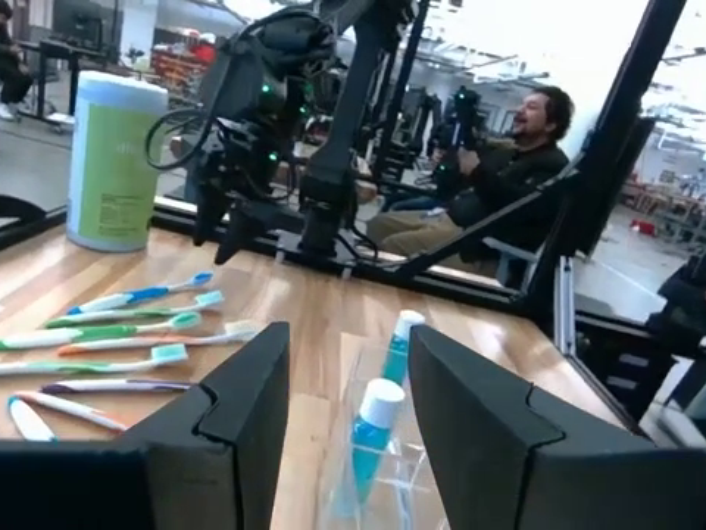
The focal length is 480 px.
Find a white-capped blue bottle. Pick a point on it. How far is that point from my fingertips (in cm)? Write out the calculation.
Where the fingertips would meet: at (348, 352), depth ≈ 11.0 cm
White-capped blue bottle: at (384, 395), depth ≈ 33.5 cm
Ahead = object depth - fingertip depth = 33.5 - 11.0 = 22.5 cm
Right of the fingertips ≈ 4.6 cm
Down from the fingertips ≈ 7.0 cm
Total distance = √(ahead² + right² + down²) = √(22.5² + 4.6² + 7.0²) = 24.0 cm
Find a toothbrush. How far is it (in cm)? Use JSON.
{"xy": [159, 292], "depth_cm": 60.9}
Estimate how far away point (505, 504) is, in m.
0.065
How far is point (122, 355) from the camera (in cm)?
49.3
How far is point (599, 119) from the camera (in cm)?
65.9
